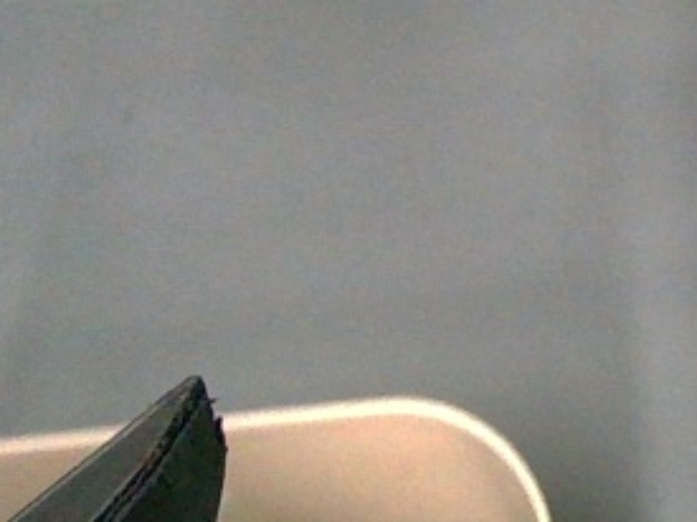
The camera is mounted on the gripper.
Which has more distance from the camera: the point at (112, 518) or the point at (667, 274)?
The point at (667, 274).
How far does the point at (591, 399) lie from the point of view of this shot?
Approximately 22.4 inches.
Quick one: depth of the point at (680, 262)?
Approximately 23.3 inches.
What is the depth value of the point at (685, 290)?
Approximately 22.9 inches.
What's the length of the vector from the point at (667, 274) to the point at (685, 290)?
Approximately 0.6 inches.
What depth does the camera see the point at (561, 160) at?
Approximately 25.7 inches.
